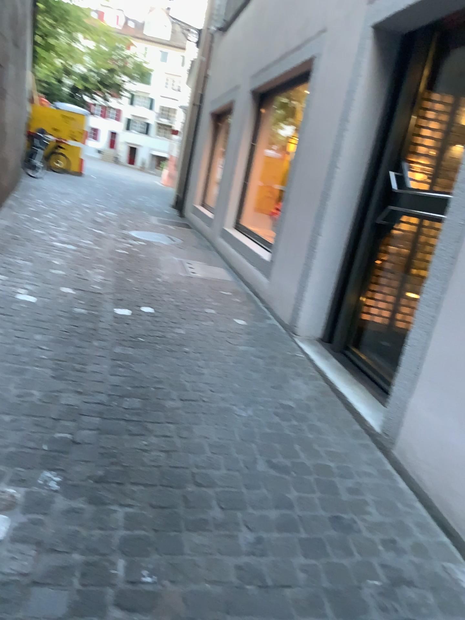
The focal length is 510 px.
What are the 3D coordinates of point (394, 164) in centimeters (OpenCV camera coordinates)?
(103, -88, 325)

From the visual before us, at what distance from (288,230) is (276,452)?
8.09 ft

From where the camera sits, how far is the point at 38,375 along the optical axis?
2.49 metres

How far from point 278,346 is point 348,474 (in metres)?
1.49

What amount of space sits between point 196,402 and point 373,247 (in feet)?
5.24

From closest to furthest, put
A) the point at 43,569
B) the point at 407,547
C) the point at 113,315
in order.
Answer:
the point at 43,569
the point at 407,547
the point at 113,315

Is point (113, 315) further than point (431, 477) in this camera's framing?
Yes

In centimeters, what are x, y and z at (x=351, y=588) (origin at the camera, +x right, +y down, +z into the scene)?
(36, 86, 155)

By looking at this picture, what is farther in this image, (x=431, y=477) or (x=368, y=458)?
(x=368, y=458)

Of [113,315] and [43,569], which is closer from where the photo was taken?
[43,569]

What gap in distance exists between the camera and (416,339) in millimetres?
2246

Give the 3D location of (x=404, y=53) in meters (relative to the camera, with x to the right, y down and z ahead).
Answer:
(1.07, -1.55, 3.19)

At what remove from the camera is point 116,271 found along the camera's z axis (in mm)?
4879

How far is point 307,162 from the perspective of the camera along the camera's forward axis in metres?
4.11

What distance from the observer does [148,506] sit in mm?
1748

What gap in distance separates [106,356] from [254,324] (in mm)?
1394

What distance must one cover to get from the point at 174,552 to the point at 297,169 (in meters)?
3.47

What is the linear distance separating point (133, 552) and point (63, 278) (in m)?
3.04

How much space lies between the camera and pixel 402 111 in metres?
3.20

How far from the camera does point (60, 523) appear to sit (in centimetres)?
161

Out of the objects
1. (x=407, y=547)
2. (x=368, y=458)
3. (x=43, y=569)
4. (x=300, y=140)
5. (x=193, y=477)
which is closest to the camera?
(x=43, y=569)

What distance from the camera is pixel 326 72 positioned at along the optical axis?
392 cm

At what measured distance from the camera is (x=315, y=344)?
3615 mm
